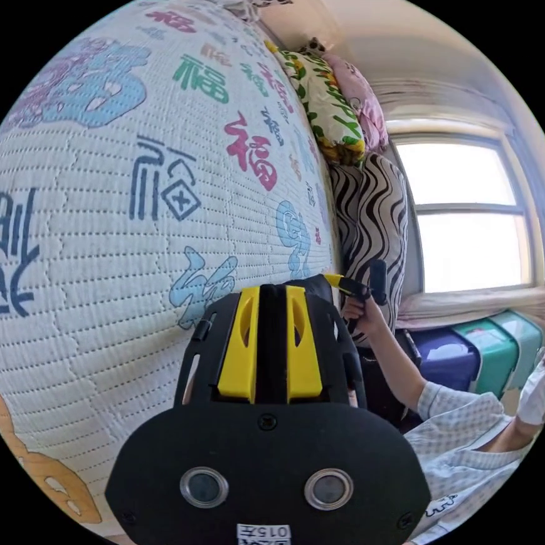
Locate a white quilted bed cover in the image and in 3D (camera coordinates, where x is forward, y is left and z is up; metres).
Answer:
[125, 227], at (0.101, 0.107, 0.034)

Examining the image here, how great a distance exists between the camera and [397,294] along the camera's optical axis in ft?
2.66

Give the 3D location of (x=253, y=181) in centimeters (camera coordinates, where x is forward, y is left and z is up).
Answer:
(24.4, 2.9, 13.6)

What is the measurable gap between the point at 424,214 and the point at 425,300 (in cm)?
83.8

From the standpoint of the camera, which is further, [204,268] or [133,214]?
[204,268]

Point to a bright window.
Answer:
[470,215]

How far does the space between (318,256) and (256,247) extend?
1.026 ft

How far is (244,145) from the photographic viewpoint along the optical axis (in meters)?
0.23

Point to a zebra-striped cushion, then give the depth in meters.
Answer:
(370, 215), 0.825 meters

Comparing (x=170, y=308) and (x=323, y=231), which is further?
(x=323, y=231)

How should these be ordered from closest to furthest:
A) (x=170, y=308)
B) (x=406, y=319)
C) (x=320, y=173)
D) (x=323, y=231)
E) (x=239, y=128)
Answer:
(x=170, y=308)
(x=239, y=128)
(x=323, y=231)
(x=320, y=173)
(x=406, y=319)

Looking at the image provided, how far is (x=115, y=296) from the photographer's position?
0.304 ft

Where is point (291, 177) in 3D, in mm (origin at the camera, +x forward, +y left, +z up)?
(376, -43, 221)

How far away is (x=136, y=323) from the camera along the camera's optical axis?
0.342ft

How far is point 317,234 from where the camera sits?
0.52 m

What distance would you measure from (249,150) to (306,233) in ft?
0.81

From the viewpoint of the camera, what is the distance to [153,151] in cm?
11.5

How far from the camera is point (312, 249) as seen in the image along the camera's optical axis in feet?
1.52

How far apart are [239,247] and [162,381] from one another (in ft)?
0.55

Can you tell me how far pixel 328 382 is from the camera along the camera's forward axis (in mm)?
61
